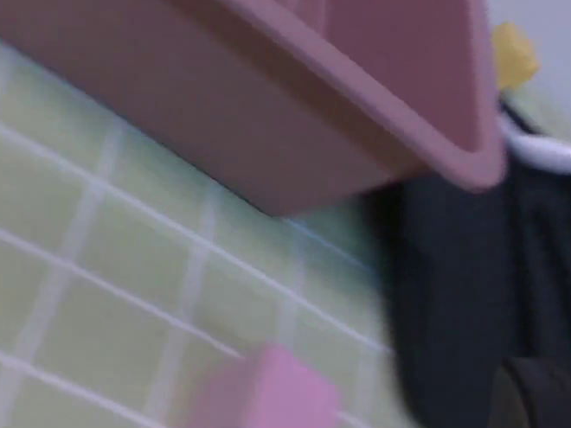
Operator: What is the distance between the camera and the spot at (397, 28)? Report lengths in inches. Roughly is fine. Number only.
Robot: 16
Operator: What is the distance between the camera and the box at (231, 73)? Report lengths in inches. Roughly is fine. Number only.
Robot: 10
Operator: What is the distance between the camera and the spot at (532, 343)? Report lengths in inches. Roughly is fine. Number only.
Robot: 18
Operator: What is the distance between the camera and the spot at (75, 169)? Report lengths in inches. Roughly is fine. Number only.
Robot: 11
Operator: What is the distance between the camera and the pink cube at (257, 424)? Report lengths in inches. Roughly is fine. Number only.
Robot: 9
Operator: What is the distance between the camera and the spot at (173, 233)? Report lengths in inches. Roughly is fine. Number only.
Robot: 12
